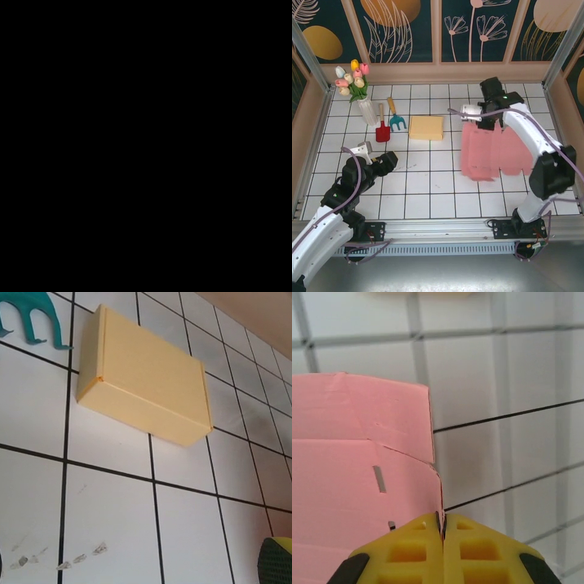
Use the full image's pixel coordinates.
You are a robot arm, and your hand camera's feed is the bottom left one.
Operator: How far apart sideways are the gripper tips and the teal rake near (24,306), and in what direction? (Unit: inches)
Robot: 4.0 in left
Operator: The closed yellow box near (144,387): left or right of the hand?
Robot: Right
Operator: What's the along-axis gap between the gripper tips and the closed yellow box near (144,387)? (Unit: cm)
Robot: 23.6 cm
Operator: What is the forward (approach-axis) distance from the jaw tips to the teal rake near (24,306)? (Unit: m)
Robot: 0.269 m
